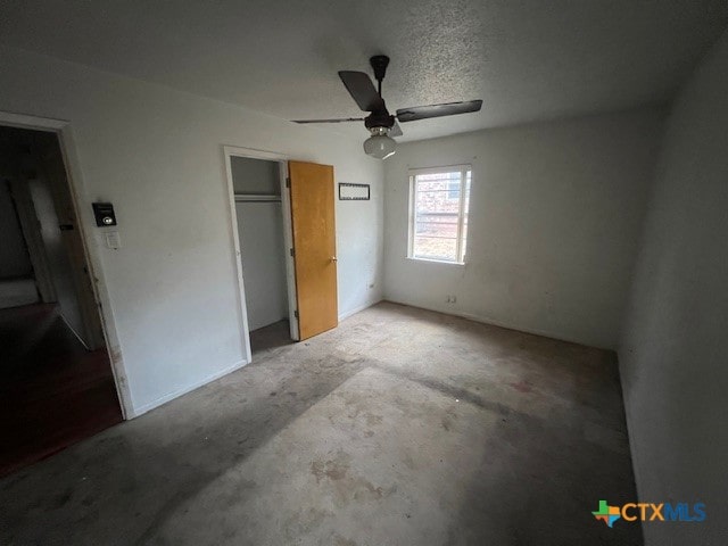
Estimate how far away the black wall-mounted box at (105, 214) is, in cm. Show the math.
Edge pixels: (104, 202), (104, 227)
Actual size ~ 17.0 cm
Size in pixels = 227 - 202 = 25 px
Focal length ~ 290 px
Distance = focal length * actual size / size in pixels = 290 * 17.0 / 25 = 197.2 cm
